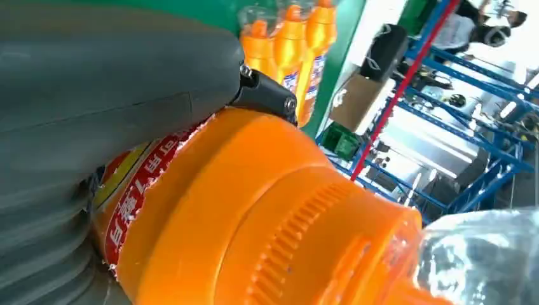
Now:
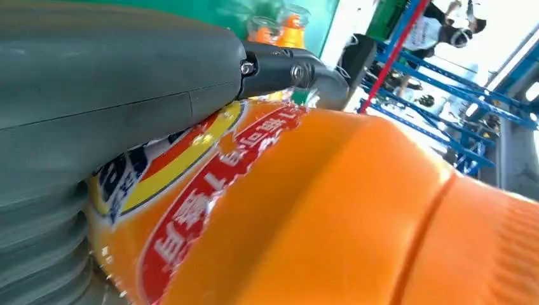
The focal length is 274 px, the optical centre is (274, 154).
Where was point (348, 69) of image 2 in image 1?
[378, 60]
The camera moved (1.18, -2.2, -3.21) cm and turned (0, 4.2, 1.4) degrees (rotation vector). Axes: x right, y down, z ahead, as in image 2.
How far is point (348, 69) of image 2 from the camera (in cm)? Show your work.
In image 1: (378, 60)
Lens distortion: small
With the camera's turn undone = (378, 60) rotated by (0, -4.2, -1.4) degrees = (353, 60)
Disparity in y = 60 - 69 = -9 px, too small to triangulate
Estimated depth ≈ 107.7 cm
